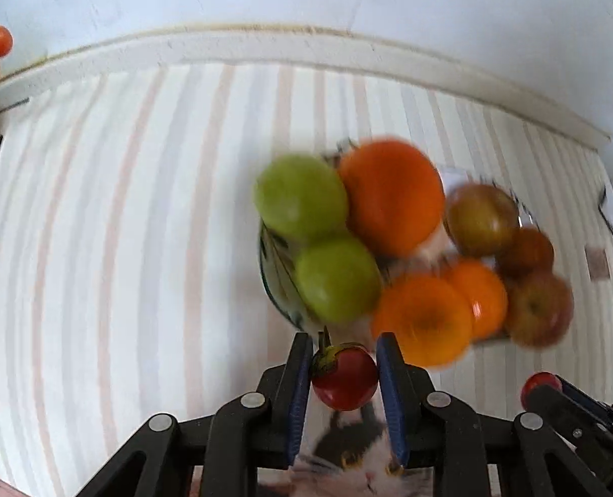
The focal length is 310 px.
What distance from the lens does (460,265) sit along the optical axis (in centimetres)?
20.4

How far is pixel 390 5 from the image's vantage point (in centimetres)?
23.5

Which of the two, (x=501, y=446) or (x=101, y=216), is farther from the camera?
(x=101, y=216)

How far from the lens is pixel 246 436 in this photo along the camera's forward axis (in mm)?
64

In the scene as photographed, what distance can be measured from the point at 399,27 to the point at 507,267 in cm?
27.3

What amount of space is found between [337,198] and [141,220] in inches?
6.55

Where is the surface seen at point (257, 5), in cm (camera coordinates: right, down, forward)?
(-5.8, -24.5, 23.9)

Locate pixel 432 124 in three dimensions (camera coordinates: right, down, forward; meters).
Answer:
(0.138, -0.142, 0.308)

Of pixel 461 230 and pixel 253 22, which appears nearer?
pixel 461 230

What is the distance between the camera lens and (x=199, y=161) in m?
0.257

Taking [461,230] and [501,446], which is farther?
[461,230]

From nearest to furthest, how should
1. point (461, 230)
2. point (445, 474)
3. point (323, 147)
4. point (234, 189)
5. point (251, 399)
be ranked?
1. point (445, 474)
2. point (251, 399)
3. point (461, 230)
4. point (234, 189)
5. point (323, 147)

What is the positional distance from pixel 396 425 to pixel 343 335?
0.464 feet

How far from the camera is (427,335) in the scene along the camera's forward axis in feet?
0.517

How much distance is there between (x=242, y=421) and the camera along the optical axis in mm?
69

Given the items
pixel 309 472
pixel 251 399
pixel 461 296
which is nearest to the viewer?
pixel 251 399

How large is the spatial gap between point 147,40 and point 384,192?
1.002ft

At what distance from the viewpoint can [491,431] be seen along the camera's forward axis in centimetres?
6.0

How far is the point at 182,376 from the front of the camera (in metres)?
0.203

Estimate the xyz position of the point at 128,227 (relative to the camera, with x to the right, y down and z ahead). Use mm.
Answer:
(-152, -19, 232)

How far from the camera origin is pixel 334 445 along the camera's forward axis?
0.656 feet

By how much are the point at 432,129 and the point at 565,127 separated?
0.296m

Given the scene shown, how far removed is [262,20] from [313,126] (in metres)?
0.136
